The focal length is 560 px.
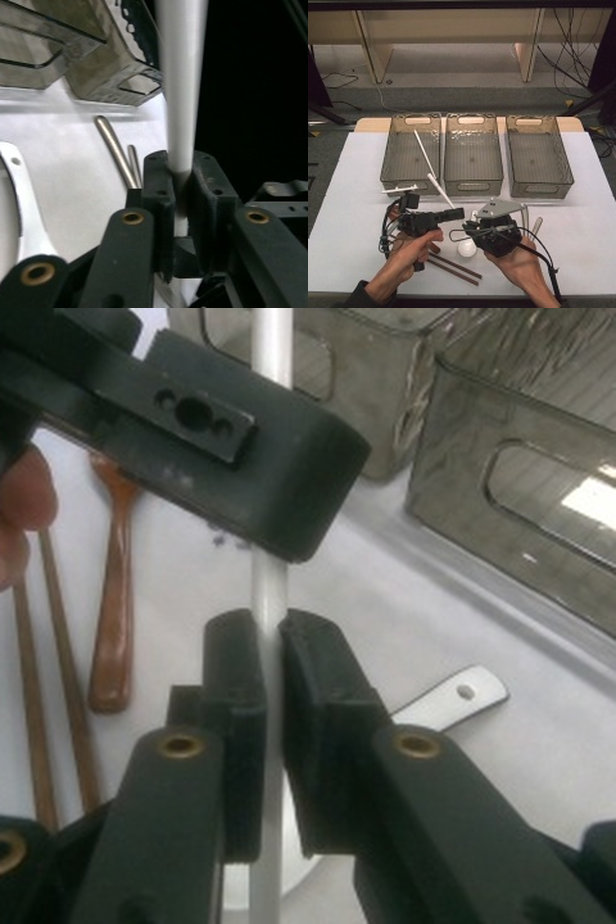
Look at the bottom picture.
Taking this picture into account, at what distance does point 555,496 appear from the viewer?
21.0 centimetres

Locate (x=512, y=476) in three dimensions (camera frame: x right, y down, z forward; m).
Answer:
(0.072, -0.051, 0.216)

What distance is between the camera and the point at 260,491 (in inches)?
3.65

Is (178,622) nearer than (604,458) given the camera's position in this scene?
No

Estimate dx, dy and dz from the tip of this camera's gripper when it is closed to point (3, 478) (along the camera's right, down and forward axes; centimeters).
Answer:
(-6.2, -3.9, 1.0)

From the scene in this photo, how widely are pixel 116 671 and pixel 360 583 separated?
10.8 centimetres

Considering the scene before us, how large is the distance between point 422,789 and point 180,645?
0.174 meters

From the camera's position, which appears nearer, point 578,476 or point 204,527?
point 578,476

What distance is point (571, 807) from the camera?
198mm

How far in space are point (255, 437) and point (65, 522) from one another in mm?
198

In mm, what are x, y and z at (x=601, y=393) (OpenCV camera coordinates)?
(150, -116, 317)

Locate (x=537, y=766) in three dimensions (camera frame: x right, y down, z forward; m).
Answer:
(0.077, 0.051, 0.205)

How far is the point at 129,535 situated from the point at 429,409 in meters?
0.139

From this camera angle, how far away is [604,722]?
216 mm

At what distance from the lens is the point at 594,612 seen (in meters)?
0.229

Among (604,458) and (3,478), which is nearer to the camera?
(3,478)

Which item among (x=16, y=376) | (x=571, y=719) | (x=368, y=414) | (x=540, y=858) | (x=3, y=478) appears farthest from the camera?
(x=368, y=414)

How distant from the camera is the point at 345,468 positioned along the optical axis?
0.097 meters

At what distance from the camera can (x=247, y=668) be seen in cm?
7.8

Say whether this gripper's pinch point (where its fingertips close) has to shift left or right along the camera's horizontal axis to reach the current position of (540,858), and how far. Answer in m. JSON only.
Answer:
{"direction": "right", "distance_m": 0.030}

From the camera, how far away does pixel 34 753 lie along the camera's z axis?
7.50 inches

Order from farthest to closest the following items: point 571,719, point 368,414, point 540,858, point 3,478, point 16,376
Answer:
point 368,414
point 571,719
point 3,478
point 16,376
point 540,858

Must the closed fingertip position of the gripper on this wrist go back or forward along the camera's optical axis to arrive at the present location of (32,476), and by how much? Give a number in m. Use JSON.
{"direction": "forward", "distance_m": 0.019}

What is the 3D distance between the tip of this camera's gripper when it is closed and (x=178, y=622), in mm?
125

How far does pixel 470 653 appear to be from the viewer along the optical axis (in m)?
0.228
